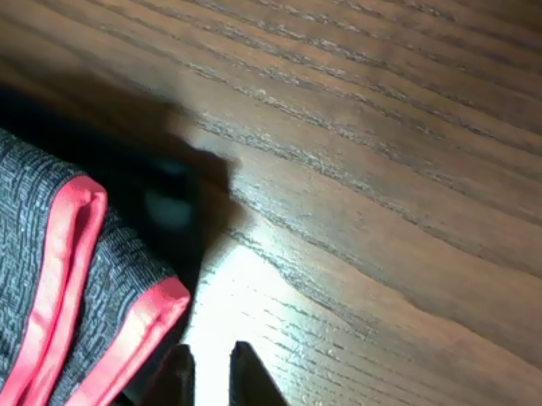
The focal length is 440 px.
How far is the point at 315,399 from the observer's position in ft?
0.603

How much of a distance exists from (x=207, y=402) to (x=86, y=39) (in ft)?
0.541

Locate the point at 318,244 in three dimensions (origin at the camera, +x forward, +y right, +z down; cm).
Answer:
(16.6, 1.7, 1.5)

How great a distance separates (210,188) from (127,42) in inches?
2.48

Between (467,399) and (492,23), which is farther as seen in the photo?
(467,399)

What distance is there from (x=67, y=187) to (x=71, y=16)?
7.1 cm

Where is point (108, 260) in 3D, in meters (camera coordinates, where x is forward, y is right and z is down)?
(0.144, -0.056, 0.020)

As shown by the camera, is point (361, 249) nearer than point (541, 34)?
No

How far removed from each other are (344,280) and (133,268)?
0.255 ft

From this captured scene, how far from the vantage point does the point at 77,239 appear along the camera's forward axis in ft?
0.467

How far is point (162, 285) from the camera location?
13.9 centimetres

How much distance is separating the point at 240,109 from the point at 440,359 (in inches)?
4.63

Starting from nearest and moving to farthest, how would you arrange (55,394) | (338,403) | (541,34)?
(541,34) < (55,394) < (338,403)

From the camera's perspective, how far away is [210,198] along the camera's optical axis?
0.169 m

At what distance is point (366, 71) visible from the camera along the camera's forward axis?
147 mm

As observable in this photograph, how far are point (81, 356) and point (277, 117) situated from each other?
11.2cm

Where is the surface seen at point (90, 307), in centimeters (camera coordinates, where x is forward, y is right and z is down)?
(14.7, -6.4, 3.7)

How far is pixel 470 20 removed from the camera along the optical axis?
138 mm

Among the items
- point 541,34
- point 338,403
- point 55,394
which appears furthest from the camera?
point 338,403

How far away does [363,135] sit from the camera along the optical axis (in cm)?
15.2

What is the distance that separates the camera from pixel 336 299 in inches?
6.69

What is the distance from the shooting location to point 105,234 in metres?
0.146

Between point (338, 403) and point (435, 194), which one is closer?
point (435, 194)
